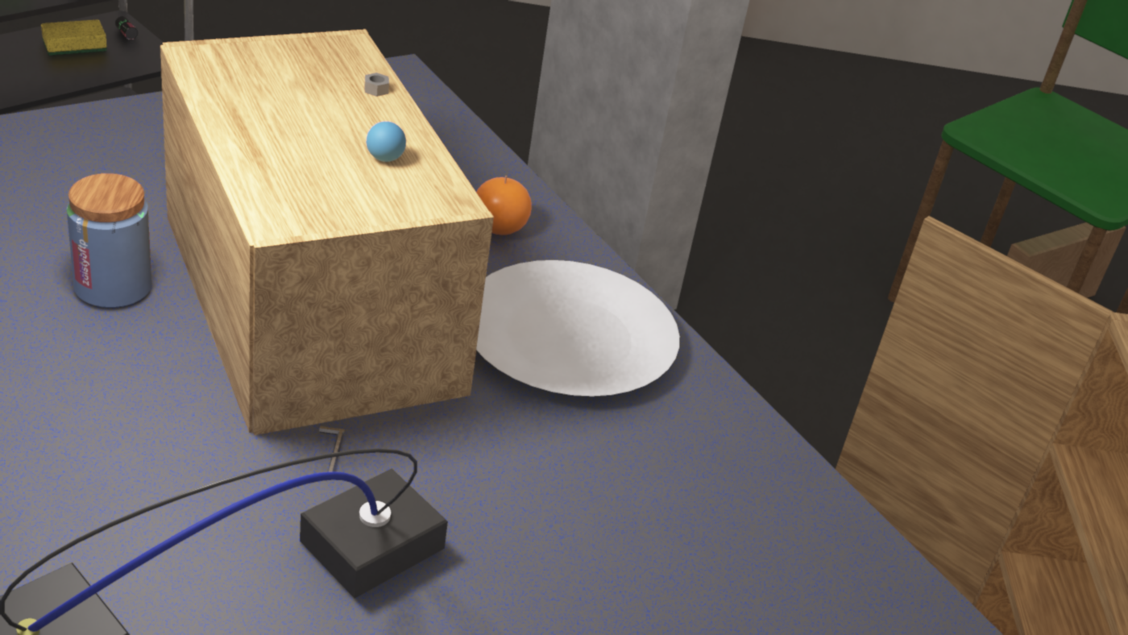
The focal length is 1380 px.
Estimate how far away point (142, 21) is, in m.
3.84
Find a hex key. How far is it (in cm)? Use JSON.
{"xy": [337, 445], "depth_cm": 136.0}
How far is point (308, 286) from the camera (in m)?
1.28
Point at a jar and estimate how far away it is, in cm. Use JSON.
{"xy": [109, 240], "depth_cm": 142.8}
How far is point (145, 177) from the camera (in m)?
1.70
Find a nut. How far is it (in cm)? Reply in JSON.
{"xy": [376, 85], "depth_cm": 146.7}
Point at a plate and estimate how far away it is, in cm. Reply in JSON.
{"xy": [574, 328], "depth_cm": 156.7}
